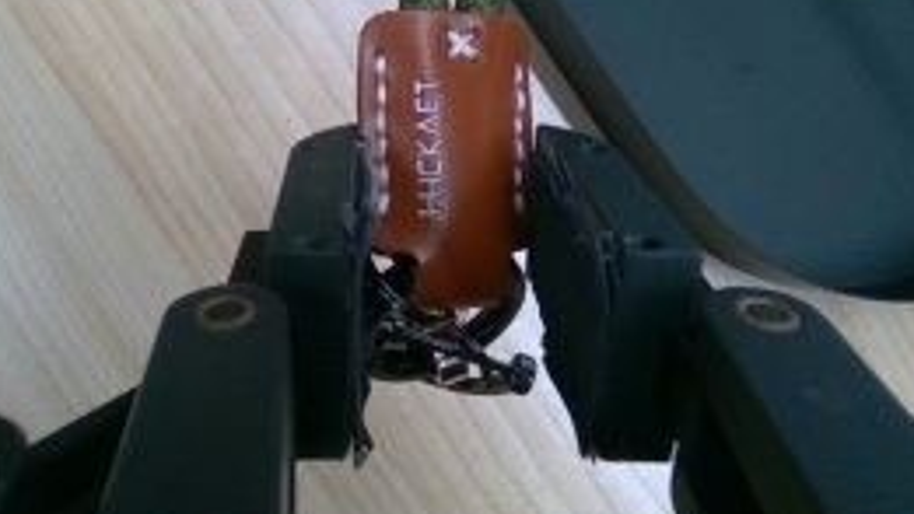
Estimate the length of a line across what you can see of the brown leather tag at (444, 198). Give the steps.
True span ~ 3.8 cm
Edge pixels: (444, 12), (444, 309)
Span in pixels = 309 - 12 = 297 px
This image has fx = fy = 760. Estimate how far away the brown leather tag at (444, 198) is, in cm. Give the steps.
Depth = focal length * true span / span in pixels = 760 * 3.8 / 297 = 9.7 cm
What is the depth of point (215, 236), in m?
0.226
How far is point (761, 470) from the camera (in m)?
0.058
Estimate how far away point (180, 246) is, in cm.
22.5
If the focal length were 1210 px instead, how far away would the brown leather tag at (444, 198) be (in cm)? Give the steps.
Depth = focal length * true span / span in pixels = 1210 * 3.8 / 297 = 15.5 cm
